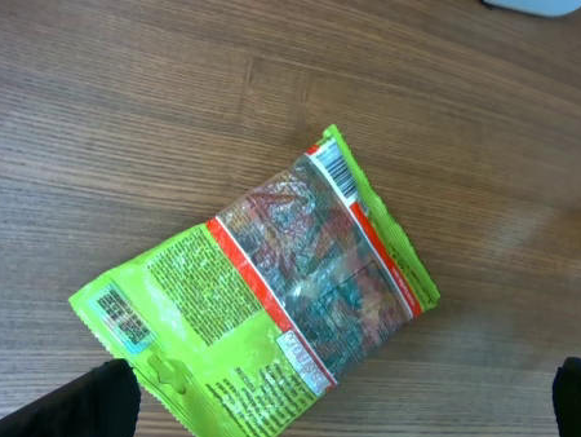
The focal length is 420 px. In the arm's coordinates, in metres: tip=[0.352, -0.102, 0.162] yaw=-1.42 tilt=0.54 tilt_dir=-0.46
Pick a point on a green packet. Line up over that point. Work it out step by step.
Green packet: at (260, 303)
Going straight down, the gripper lands at: (257, 285)
Offset right in the image ≈ 0.001 m
Offset up in the image ≈ -0.010 m
Image right, in the arm's axes = (cos(yaw), sin(yaw)) = (cos(-1.42), sin(-1.42)) = (0.150, -0.989)
Image up, in the arm's axes = (-sin(yaw), cos(yaw)) = (0.989, 0.150)
Move = offset right · image right + offset up · image up = 0.001 · (0.150, -0.989) + (-0.010) · (0.989, 0.150) = (-0.010, -0.002) m
New position = tip + move = (0.352, -0.102) + (-0.010, -0.002) = (0.342, -0.104) m
Distance to move = √((-0.010)² + (-0.002)²) = 0.010 m
Already lined up (within 0.02 m)? 0.010 < 0.02, so yes
